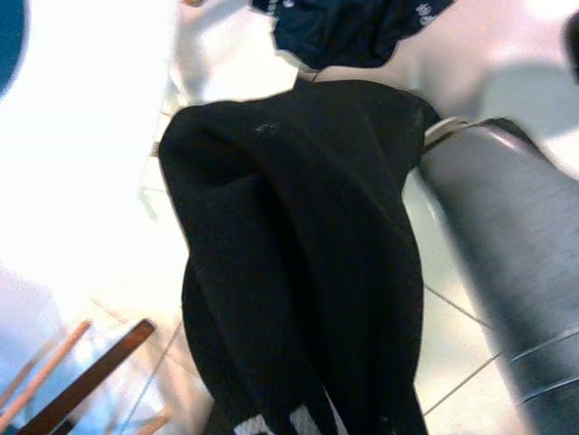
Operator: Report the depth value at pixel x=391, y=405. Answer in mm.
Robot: About 74 millimetres.
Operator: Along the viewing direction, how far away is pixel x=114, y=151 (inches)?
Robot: About 13.6 inches.
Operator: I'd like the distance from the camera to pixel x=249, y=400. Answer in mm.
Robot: About 75 millimetres.
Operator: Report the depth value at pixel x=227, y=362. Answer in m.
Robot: About 0.079 metres.
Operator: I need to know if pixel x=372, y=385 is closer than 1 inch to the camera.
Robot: No.
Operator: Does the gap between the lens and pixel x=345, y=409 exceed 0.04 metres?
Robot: Yes.
